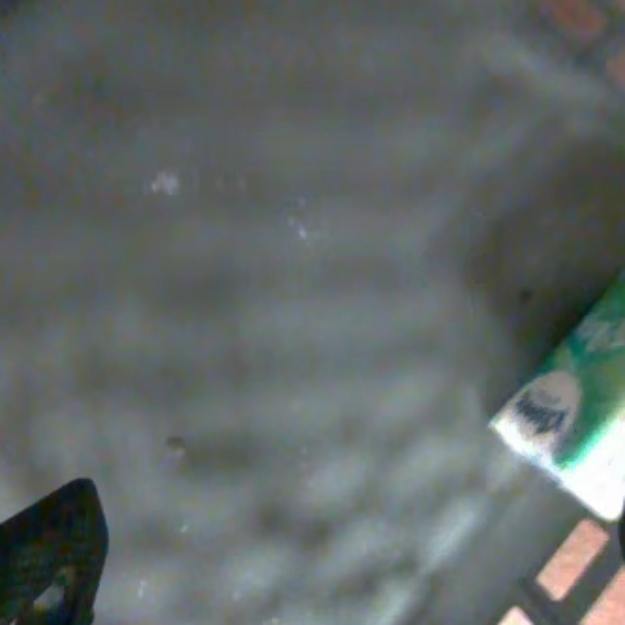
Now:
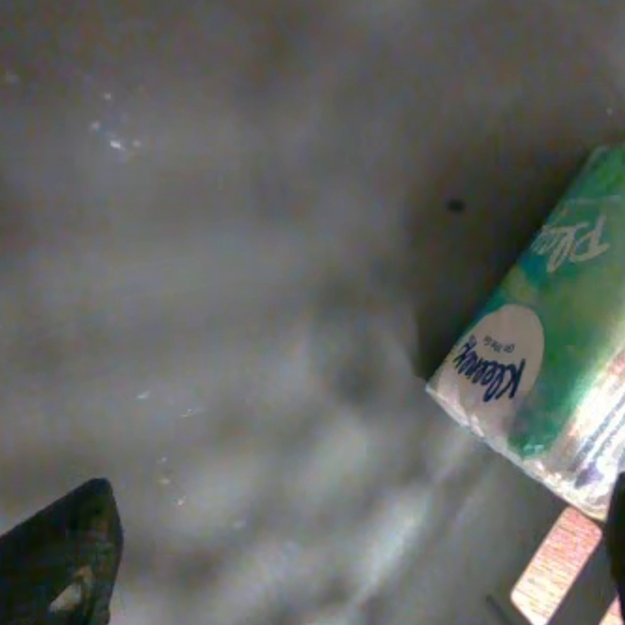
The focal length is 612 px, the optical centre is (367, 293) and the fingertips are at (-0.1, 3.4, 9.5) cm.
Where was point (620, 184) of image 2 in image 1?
out of view
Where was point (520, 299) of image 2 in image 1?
[566, 367]
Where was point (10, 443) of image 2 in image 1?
[204, 426]
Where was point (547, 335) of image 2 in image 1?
[582, 393]
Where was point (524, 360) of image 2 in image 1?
[568, 408]
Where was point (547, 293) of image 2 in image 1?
[585, 366]
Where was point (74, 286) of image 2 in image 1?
[260, 324]
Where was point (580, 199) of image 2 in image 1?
[612, 304]
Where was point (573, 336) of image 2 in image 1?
[599, 397]
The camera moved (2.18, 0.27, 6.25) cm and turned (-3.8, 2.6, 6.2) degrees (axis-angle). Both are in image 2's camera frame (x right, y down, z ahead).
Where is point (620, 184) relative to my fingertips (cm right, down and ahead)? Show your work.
In image 1: out of view, so can't triangulate
Depth ~ 12.3 cm
Right of the camera = (x - centre x) * depth / focal length = (620 - 367) * 12.3 / 612 = 5.1 cm
Down from the camera = (y - centre y) * depth / focal length = (184 - 293) * 12.3 / 612 = -2.2 cm
Offset = (right, down, depth) - fingertips = (5.1, -2.2, 12.3) - (-0.1, 3.4, 9.5) = (5.2, -5.6, 2.8) cm
Would the fingertips close on that exact spot? no
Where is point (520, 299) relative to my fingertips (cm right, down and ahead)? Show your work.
In image 1: (566, 367)
Lens distortion: small
With the camera's turn undone = (566, 367) rotated by (3.8, -2.6, -6.2) degrees = (539, 305)
Shift in x = 539 - 520 = 19 px
Pixels from centre = 539 - 367 = 172 px
Depth = (focal length * move right - pixels from centre * move ahead) / shift = (612 * 2.18 - 172 * 6.25) / 19 = (1334.16 - 1075) / 19 = 259.16 / 19 = 13.6 cm
Right of the camera = (x - centre x) * depth / focal length = (520 - 367) * 13.6 / 612 = 3.4 cm
Down from the camera = (y - centre y) * depth / focal length = (299 - 293) * 13.6 / 612 = 0.1 cm
Offset = (right, down, depth) - fingertips = (3.4, 0.1, 13.6) - (-0.1, 3.4, 9.5) = (3.5, -3.3, 4.1) cm
Would the fingertips close on that exact spot? no
